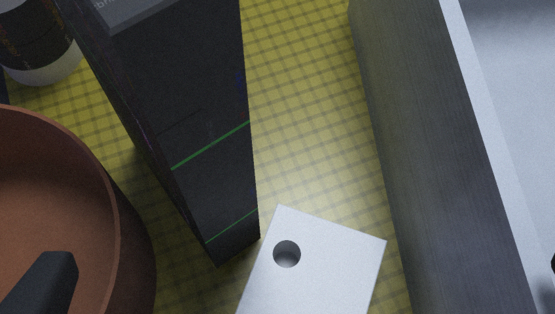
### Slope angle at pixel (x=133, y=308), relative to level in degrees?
approx. 90 deg

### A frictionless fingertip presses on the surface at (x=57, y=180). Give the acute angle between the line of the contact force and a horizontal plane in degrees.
approx. 90 deg

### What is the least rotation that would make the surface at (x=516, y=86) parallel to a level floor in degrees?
approx. 0 deg

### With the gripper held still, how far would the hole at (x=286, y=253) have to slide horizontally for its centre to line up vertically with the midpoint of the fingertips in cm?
approx. 2.6 cm

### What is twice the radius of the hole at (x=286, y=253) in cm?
approx. 1.2 cm

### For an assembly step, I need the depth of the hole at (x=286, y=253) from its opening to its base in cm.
approx. 1.9 cm

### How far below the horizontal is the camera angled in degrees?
approx. 65 deg

